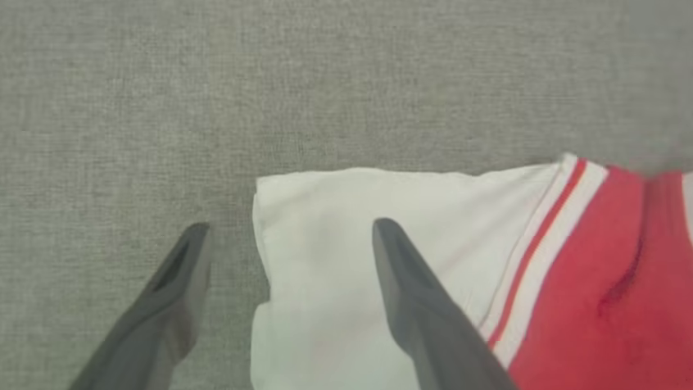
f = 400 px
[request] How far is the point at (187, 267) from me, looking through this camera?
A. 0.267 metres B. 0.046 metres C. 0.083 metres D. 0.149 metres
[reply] C
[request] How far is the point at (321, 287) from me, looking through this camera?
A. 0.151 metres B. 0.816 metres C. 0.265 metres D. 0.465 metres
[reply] A
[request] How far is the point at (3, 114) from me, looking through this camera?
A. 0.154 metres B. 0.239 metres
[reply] A
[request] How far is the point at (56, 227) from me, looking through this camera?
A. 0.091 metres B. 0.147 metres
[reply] B
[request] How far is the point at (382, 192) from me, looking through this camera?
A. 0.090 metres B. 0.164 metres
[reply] B
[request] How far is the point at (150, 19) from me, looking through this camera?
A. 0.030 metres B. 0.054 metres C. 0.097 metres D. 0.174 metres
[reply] D
